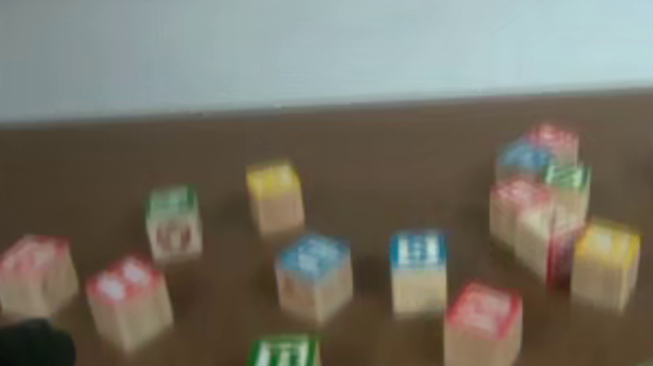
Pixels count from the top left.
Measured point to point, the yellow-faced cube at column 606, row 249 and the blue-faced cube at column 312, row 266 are 160 millimeters apart.
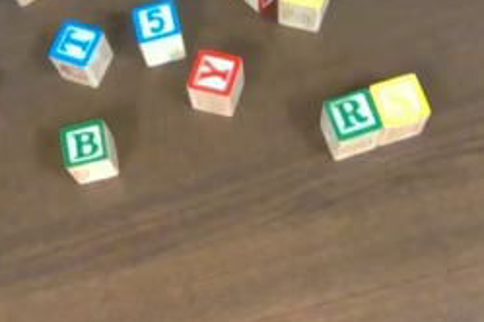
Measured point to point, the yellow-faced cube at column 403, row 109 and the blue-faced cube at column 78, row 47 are 222 millimeters apart.
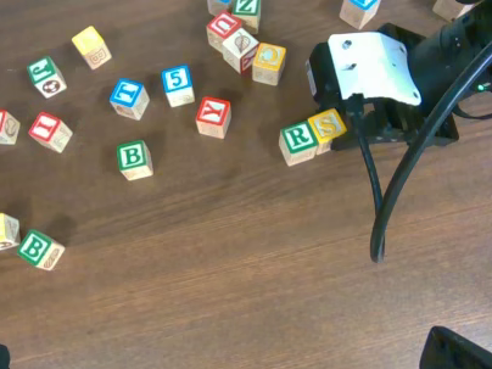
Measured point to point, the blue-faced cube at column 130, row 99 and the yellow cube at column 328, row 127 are 214 millimeters apart.
